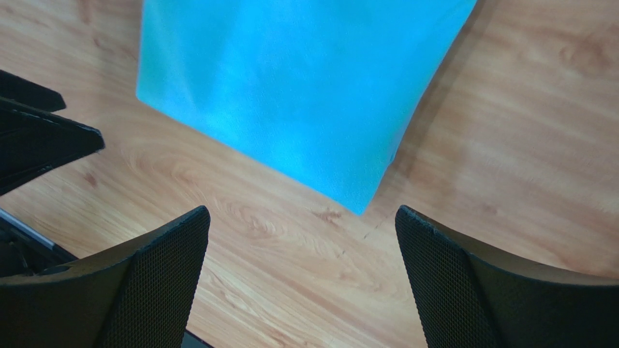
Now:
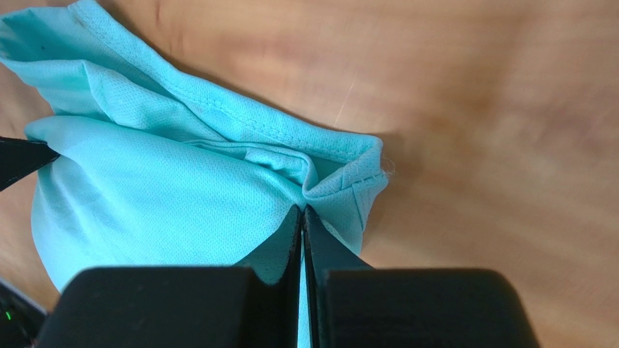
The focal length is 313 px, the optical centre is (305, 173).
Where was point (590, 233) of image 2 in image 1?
[598, 120]
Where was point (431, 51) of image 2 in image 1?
out of view
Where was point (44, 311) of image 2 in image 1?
[51, 242]
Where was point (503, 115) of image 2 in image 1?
[555, 38]
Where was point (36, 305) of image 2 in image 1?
[41, 238]
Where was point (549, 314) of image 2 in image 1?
[564, 184]
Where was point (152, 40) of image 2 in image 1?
out of view
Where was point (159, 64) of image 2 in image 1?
out of view
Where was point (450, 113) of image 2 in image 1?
[520, 36]
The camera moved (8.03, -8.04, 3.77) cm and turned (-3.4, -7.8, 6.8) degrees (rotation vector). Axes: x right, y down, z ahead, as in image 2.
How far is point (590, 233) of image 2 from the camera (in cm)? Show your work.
Same point in image 1: (598, 120)
Lens distortion: small
Corrected for the turn = (598, 120) rotated by (3.4, 7.8, -6.8) degrees = (685, 47)
Disparity in y = 47 - 233 = -186 px
Pixels from centre = 47 - 173 = -126 px
Depth = (focal length · move down - pixels from centre · move ahead) / disparity = (313 · (-8.04) - (-126) · 3.77) / (-186) = (-2516.52 - (-475.02)) / (-186) = -2041.5 / (-186) = 11.0 cm
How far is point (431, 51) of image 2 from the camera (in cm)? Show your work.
Same point in image 1: out of view, so can't triangulate
Estimated depth ≈ 10.9 cm
